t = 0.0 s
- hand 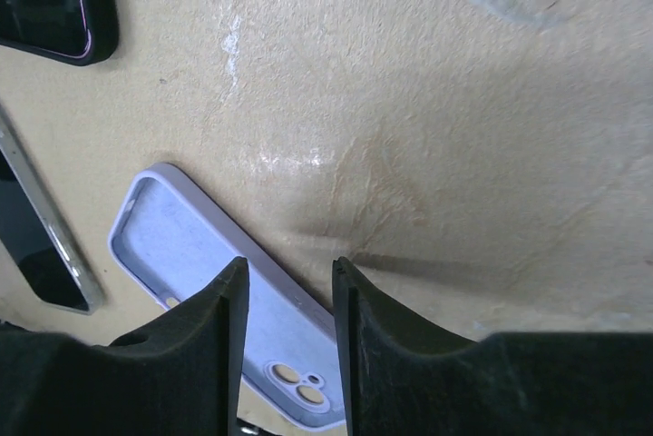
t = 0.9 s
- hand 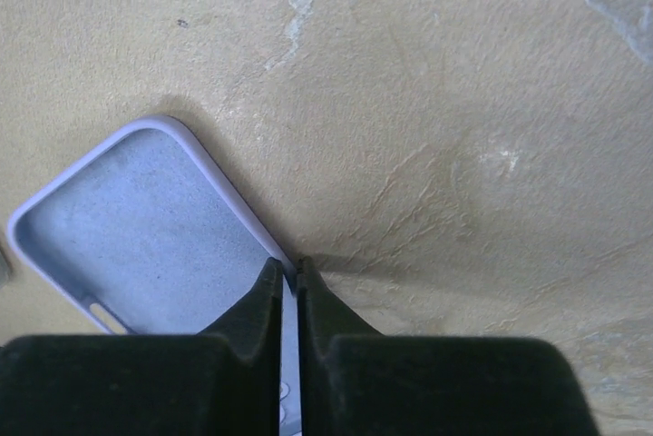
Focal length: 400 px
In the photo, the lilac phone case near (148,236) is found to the left of the gripper.
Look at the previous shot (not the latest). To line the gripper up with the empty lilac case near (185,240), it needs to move 51 millimetres to the left.
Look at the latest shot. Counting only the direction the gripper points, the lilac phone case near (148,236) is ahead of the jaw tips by 15 millimetres.
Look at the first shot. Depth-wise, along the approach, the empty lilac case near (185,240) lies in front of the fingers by 30 millimetres.
